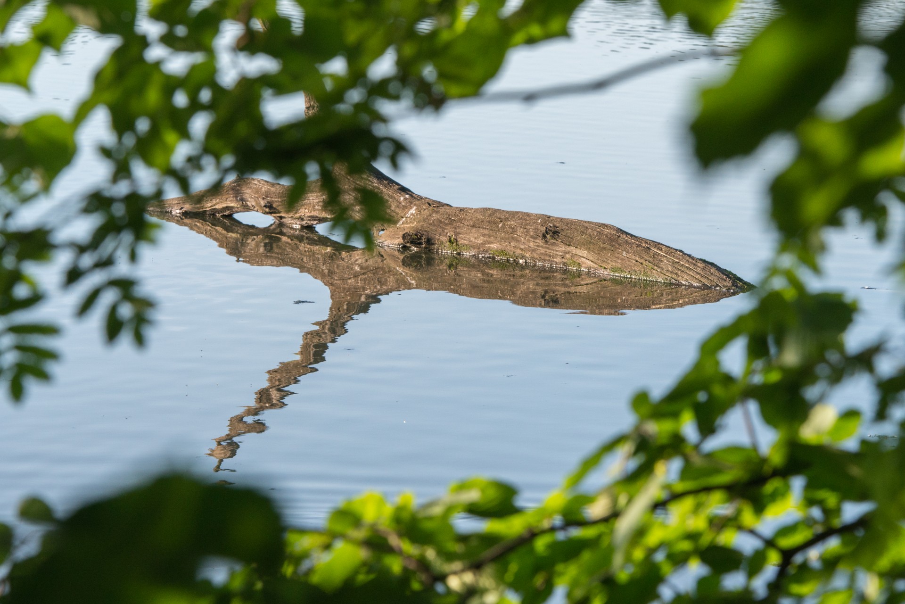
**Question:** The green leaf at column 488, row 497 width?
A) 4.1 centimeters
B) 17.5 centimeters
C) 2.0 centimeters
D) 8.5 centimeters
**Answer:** A)

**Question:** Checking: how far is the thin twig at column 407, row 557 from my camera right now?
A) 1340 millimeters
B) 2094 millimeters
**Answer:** A)

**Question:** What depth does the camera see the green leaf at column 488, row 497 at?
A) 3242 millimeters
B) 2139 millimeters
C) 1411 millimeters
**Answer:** C)

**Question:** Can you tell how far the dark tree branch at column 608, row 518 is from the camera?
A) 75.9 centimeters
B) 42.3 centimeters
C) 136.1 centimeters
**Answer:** C)

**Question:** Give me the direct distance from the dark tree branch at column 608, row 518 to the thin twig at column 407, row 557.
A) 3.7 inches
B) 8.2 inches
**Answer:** B)

